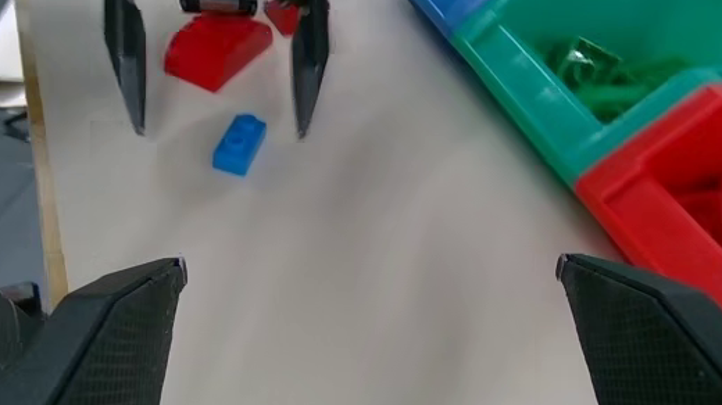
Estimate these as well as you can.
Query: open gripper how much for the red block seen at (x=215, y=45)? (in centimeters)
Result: 3.5 centimeters
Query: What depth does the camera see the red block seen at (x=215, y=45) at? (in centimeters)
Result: I'd say 28.0 centimeters.
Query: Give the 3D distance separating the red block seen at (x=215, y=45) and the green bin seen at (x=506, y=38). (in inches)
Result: My estimate is 5.9 inches.
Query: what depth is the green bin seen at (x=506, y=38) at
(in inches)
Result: 11.3 inches or so.
